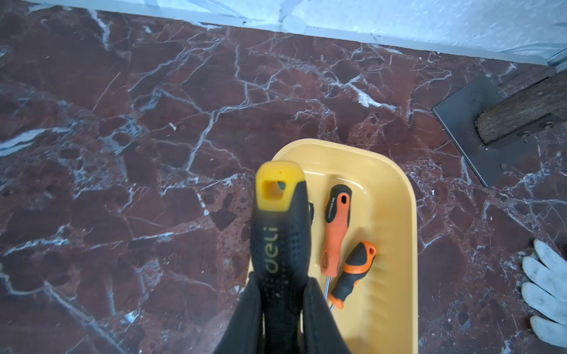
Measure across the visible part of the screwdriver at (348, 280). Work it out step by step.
Actual size: about 8.0 cm
Edge pixels: (334, 306), (369, 242)
Apparent size = sqrt((369 - 334)^2 + (306 - 242)^2) = 73 px
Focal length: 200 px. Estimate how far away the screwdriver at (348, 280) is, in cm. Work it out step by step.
Depth = focal length * actual size / apparent size = 200 * 8.0 / 73 = 21.9 cm
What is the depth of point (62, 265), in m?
0.206
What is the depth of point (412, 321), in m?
0.186
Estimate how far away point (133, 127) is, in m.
0.247
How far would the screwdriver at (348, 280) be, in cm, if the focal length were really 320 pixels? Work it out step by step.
Depth = focal length * actual size / apparent size = 320 * 8.0 / 73 = 35.1 cm
